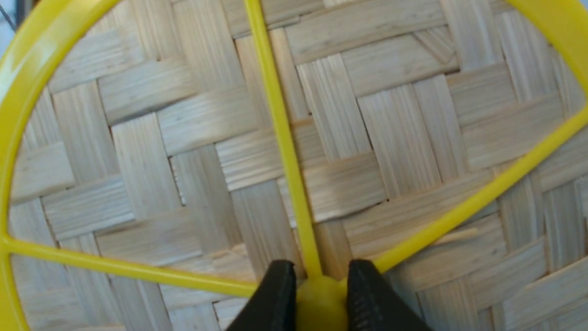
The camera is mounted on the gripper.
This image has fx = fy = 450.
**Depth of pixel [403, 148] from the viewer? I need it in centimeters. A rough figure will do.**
12 centimeters from the camera.

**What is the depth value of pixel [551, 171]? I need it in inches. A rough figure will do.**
I'd say 5 inches.

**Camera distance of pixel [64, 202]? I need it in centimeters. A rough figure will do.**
Maybe 12 centimeters.

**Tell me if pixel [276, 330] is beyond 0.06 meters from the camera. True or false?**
True

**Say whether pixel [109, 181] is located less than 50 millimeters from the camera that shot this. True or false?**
False

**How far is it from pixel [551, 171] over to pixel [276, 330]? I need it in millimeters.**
93 millimeters

